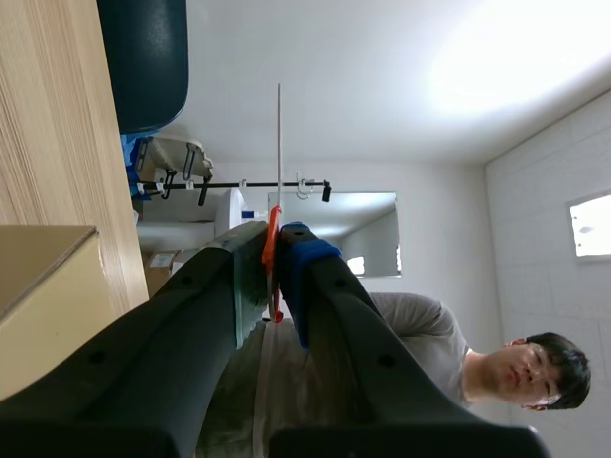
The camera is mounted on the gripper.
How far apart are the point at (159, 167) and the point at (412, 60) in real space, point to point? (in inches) 60.3in
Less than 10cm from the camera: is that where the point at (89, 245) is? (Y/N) N
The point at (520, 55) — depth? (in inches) 55.5in
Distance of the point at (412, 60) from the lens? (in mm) 1456mm
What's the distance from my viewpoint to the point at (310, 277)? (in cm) 9.2cm
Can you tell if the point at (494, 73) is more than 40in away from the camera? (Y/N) Y
